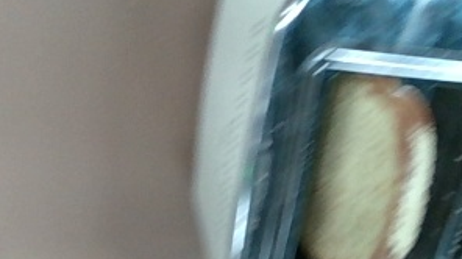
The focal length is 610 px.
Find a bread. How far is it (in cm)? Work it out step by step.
Position in the image: (372, 170)
Edges: (314, 168), (428, 191)
Size in the image = √((428 - 314)² + (191 - 168)²) = 116 px
True size ≈ 5.9 cm
Distance = focal length · true size / size in the image = 610 · 5.9 / 116 = 31.0 cm
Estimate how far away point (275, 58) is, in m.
0.294
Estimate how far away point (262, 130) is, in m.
0.310
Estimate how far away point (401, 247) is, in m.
0.309
